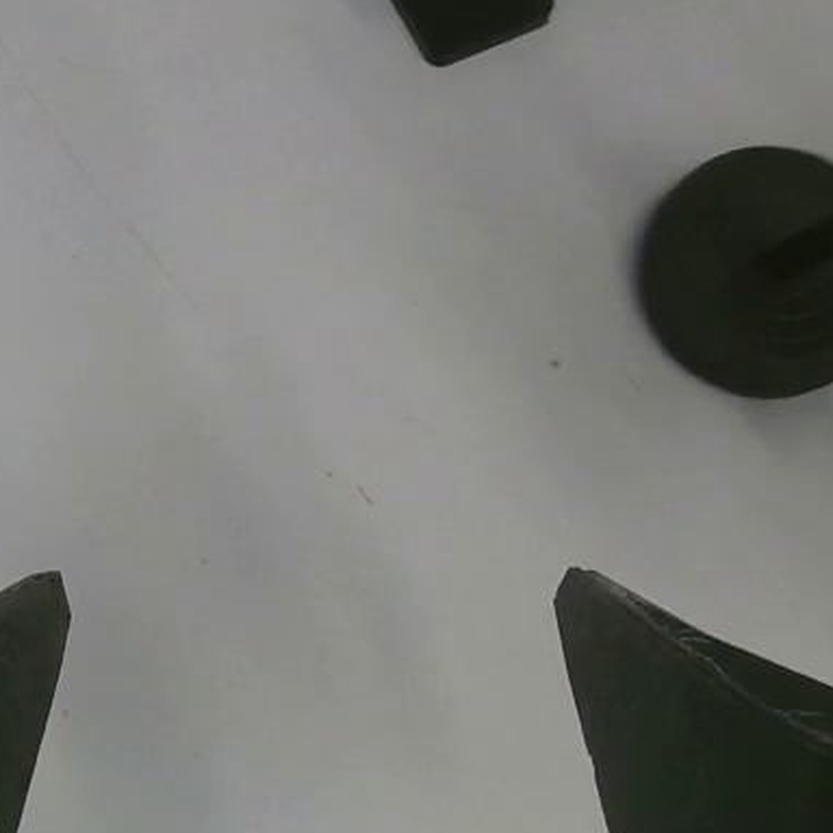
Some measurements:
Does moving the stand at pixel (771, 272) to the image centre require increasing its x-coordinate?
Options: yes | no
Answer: no
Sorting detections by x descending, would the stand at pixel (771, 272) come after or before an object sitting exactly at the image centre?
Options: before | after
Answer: before
